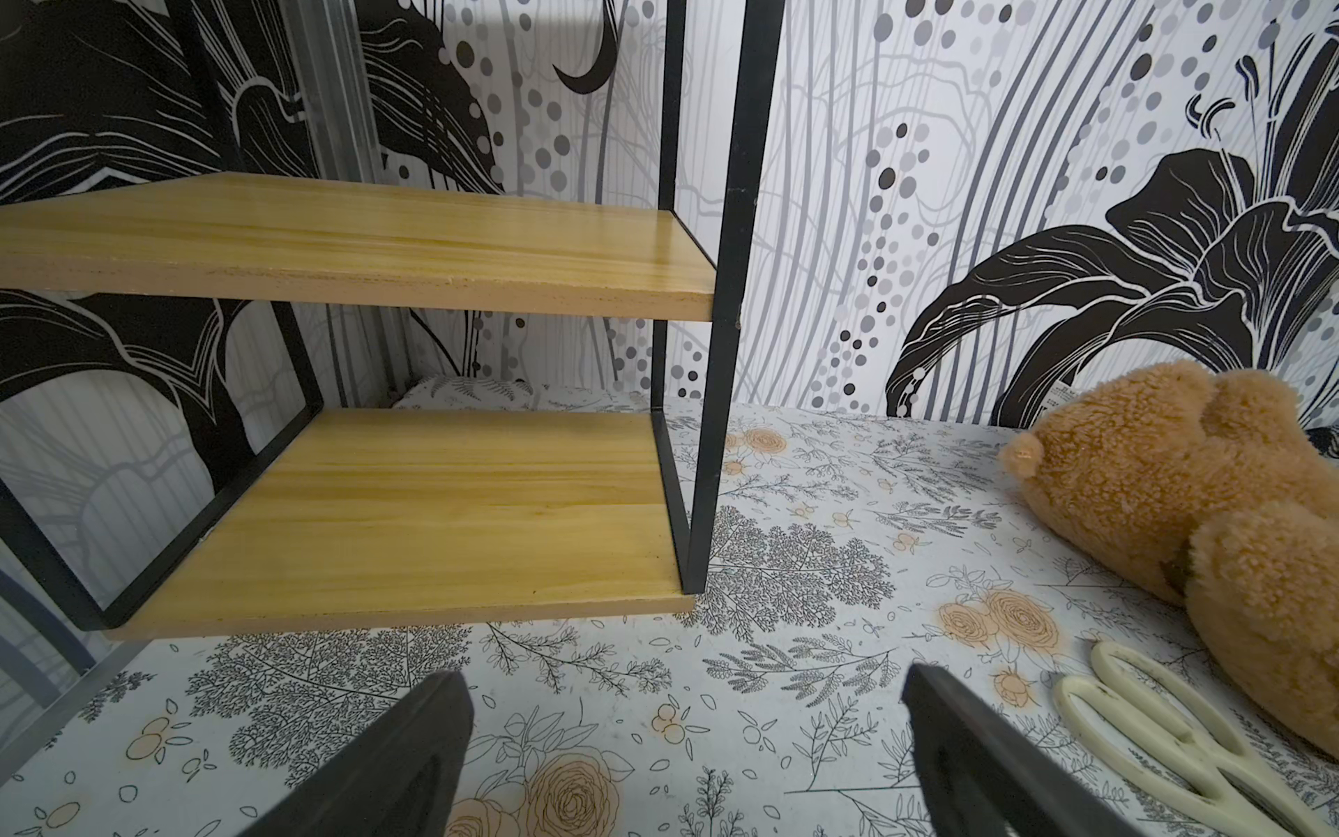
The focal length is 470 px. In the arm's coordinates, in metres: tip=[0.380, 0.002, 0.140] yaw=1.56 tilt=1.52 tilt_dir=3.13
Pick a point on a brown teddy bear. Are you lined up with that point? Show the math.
Brown teddy bear: pixel (1174, 472)
Going straight down, the gripper lands: below the picture
Offset right in the picture ≈ 0.312 m
Offset up in the picture ≈ 0.180 m
Picture right, in the arm's axes = (cos(yaw), sin(yaw)) = (cos(1.56), sin(1.56)) = (0.011, 1.000)
Picture up, in the arm's axes = (-sin(yaw), cos(yaw)) = (-1.000, 0.011)
Move = offset right × picture right + offset up × picture up = 0.312 × (0.011, 1.000) + 0.180 × (-1.000, 0.011) = (-0.177, 0.314) m
Goal = tip + move = (0.380, 0.002) + (-0.177, 0.314) = (0.203, 0.316) m
Distance to move = √((-0.177)² + 0.314²) = 0.360 m
Lined up (within 0.02 m)? 0.360 ≥ 0.02, so no
